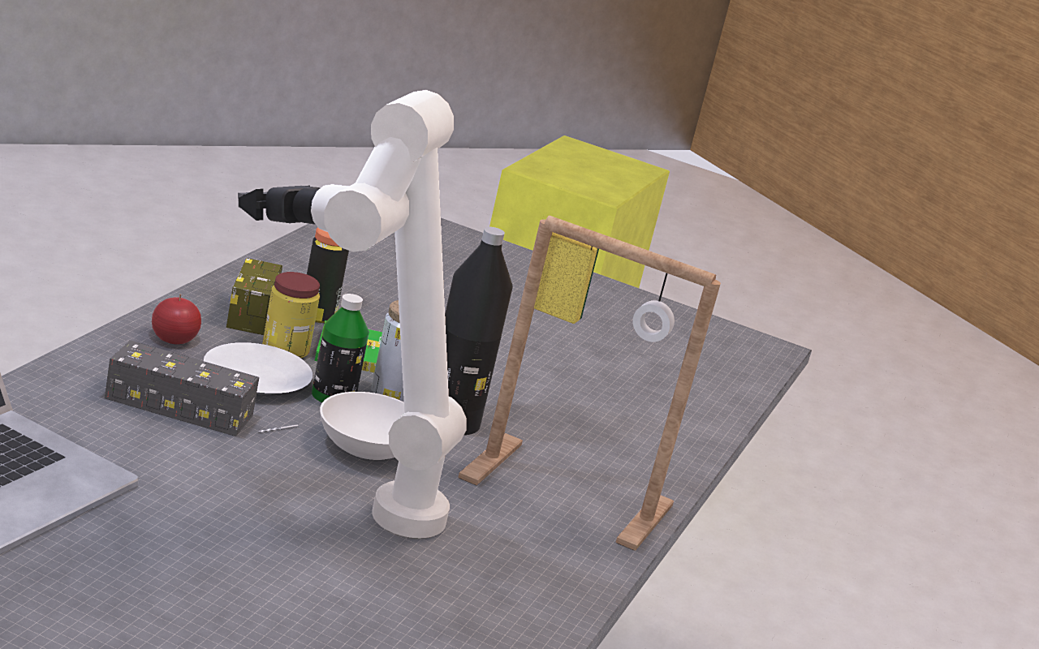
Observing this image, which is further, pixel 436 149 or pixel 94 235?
pixel 94 235

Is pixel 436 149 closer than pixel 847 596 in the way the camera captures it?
Yes

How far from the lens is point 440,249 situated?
2.148 m

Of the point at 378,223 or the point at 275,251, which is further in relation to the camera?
the point at 275,251

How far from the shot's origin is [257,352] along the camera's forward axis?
8.588ft

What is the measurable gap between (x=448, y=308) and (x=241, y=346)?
34.8 centimetres

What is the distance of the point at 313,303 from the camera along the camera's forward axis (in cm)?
261.9

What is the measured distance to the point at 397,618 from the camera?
2.072 m

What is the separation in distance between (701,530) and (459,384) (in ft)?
6.049

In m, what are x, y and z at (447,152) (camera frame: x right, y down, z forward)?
(-0.271, -0.651, 6.480)

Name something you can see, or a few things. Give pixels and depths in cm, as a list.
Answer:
- jar (292,313): 260.8 cm

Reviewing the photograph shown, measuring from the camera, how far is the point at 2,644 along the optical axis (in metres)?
1.865

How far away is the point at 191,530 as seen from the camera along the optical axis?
215.1 cm

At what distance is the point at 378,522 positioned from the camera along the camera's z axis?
2.254 meters

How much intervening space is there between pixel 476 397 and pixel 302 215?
1.654 ft

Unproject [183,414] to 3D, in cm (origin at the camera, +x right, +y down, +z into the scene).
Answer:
(-47.0, 12.6, 239.6)

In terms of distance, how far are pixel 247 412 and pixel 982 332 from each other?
4.042 metres

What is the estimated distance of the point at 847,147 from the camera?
644.1 cm
